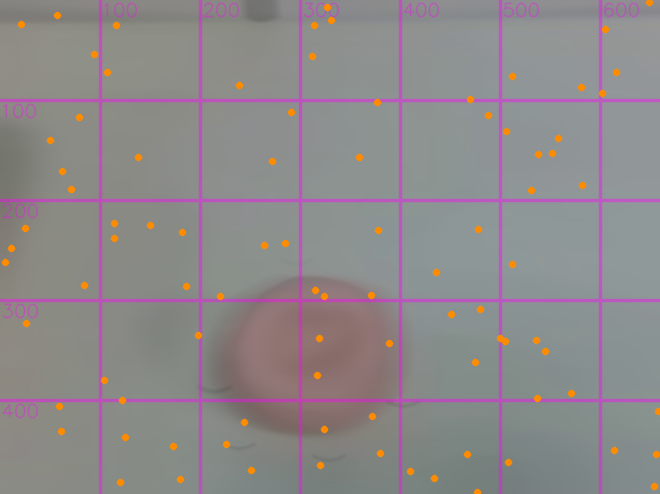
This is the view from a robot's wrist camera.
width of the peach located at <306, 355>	8 centimeters
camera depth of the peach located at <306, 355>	46 centimeters
